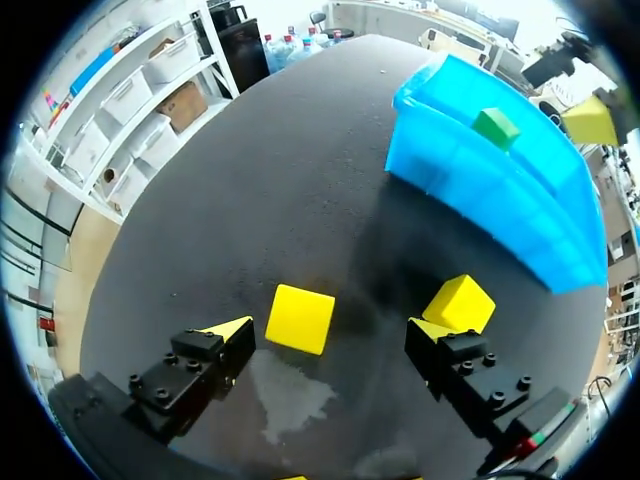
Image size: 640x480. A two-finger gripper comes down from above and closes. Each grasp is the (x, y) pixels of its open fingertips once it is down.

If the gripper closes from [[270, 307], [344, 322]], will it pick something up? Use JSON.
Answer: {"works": true}

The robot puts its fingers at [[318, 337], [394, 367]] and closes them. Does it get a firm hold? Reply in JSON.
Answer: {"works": false, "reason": "finger_hits_object"}

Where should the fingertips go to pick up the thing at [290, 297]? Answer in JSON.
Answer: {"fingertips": [[264, 306], [348, 329]]}

